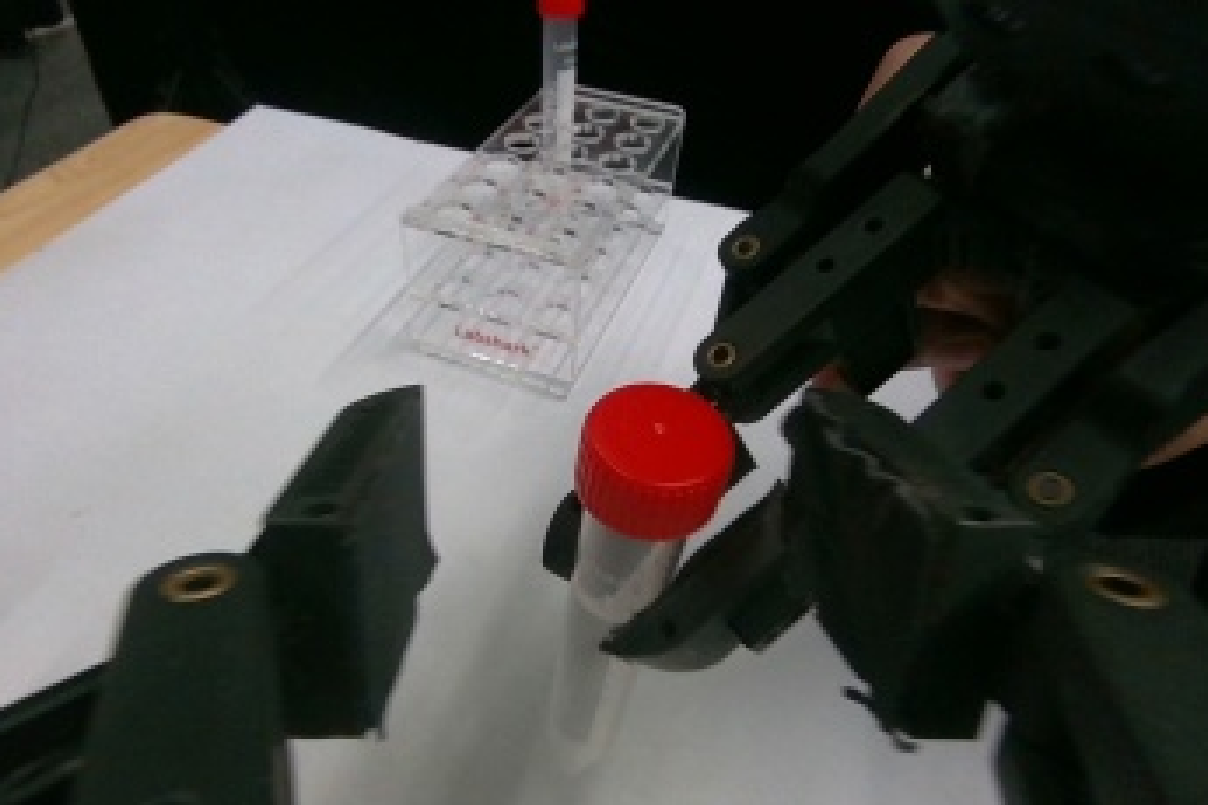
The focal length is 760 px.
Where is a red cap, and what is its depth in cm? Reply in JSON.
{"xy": [656, 463], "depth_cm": 10.1}
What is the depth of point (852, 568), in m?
0.08
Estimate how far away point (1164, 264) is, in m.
0.11
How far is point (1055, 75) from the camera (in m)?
0.12
